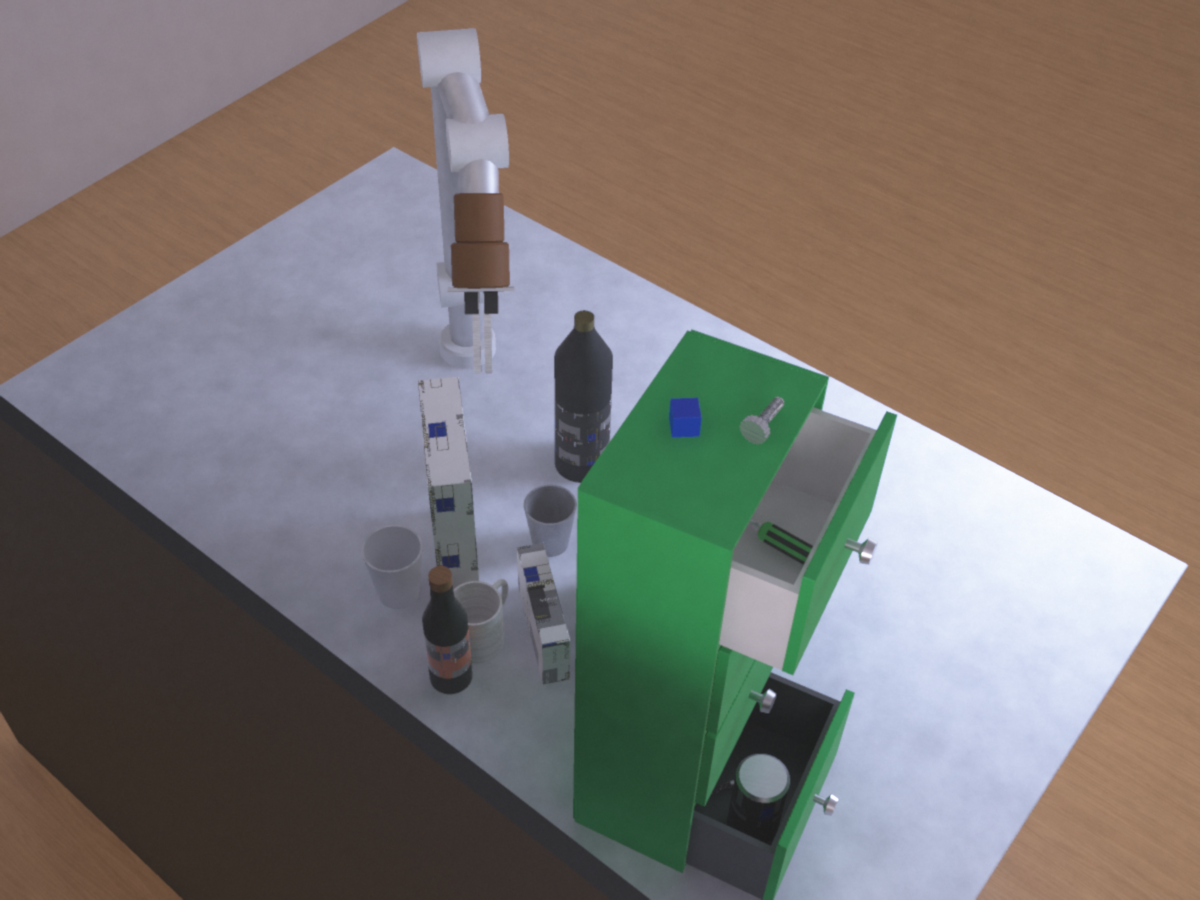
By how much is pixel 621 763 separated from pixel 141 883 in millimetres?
1399

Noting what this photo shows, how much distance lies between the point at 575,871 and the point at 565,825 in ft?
2.133

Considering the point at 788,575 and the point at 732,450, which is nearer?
the point at 732,450

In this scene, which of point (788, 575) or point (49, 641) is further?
point (49, 641)

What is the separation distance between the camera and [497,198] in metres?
1.848

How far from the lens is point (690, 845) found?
5.257ft

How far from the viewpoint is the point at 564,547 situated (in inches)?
77.70

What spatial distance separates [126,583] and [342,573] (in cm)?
53.9

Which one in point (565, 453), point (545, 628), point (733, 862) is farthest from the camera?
point (565, 453)

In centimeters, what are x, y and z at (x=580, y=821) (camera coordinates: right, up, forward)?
(-2.5, -47.6, 167.4)

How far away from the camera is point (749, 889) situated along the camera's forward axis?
63.27 inches

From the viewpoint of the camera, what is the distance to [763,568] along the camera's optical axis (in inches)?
53.26

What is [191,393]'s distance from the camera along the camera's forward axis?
86.62 inches

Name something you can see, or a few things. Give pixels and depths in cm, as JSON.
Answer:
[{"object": "bottle", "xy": [446, 635], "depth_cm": 170.7}, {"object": "can", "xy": [758, 797], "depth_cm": 156.7}]

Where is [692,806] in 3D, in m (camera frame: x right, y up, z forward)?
(0.107, -0.413, 1.511)

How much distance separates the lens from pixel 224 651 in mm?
1332

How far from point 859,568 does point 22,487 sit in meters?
1.167

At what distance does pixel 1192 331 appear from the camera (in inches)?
143.66
